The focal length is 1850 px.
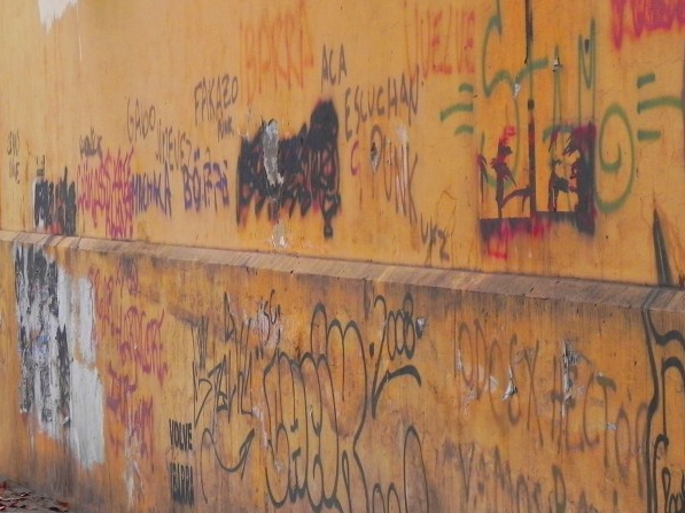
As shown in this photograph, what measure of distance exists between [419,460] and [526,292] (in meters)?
1.00

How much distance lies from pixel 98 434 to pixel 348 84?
144 inches

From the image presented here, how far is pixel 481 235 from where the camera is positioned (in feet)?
20.1

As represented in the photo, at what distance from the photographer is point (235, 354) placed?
808 centimetres

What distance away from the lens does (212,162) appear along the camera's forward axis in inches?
331

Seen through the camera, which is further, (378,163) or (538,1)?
(378,163)

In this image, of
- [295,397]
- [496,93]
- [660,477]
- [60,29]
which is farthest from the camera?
[60,29]

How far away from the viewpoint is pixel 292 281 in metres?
7.45

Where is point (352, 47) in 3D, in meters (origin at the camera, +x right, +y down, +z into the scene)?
(0.04, -0.79, 7.01)

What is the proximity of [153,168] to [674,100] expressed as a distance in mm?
4529

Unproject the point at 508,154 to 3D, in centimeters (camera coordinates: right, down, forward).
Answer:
(53, -33, 591)

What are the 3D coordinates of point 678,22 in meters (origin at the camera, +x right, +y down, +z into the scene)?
(0.90, -0.63, 5.01)

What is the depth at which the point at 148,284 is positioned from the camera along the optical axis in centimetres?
911

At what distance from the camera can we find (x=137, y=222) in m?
9.42

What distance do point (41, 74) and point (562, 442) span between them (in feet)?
20.3

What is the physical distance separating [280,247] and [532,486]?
2290 millimetres

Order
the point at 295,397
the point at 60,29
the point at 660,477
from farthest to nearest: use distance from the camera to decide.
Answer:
the point at 60,29
the point at 295,397
the point at 660,477

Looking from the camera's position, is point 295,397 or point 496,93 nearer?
point 496,93

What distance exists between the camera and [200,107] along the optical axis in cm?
852

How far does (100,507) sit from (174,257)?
1.91m

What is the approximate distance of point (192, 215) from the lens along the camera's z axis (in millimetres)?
8667

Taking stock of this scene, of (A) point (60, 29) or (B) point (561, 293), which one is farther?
(A) point (60, 29)

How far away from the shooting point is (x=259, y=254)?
7.90 metres
